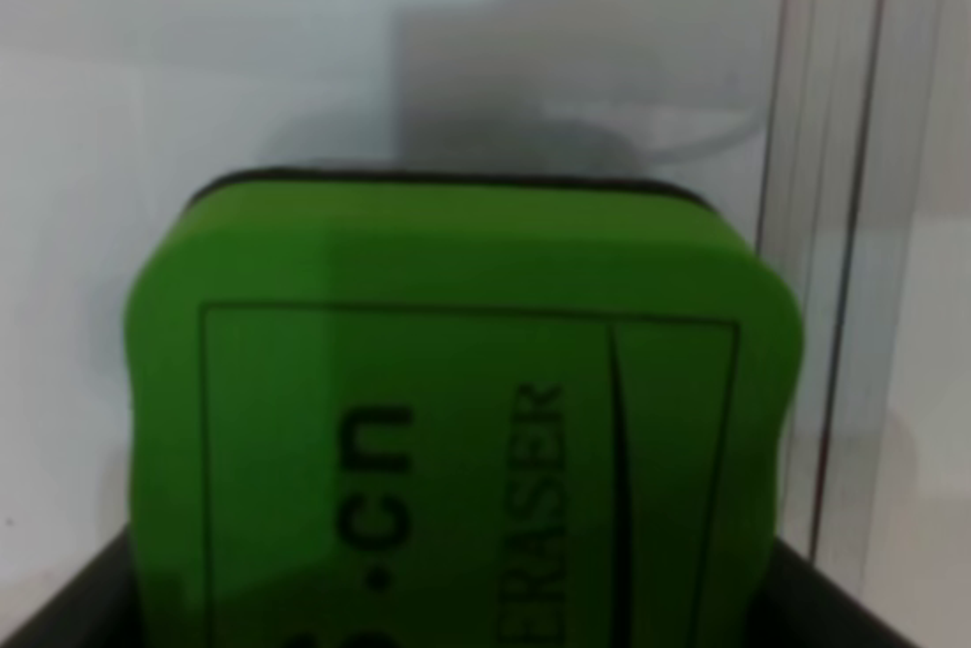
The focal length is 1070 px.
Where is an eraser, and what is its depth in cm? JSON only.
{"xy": [459, 475], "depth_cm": 9.3}
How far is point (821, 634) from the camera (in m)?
0.090
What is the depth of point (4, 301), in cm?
14.3
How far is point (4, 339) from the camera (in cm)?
14.5
